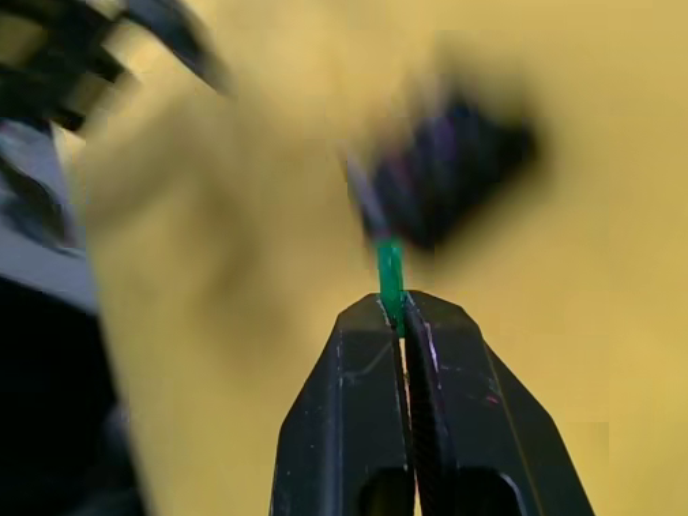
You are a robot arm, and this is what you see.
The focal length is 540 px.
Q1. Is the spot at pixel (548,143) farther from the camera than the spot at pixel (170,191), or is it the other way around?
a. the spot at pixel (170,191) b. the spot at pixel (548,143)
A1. a.

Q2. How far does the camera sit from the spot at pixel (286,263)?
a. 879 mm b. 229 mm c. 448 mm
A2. b.

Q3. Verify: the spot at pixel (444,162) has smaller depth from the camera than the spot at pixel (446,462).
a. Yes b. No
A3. b.

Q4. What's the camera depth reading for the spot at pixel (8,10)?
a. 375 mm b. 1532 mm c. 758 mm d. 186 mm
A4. d.

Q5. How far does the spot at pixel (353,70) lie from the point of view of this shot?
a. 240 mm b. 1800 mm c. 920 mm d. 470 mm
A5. a.

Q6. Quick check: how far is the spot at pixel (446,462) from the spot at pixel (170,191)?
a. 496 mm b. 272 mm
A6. b.

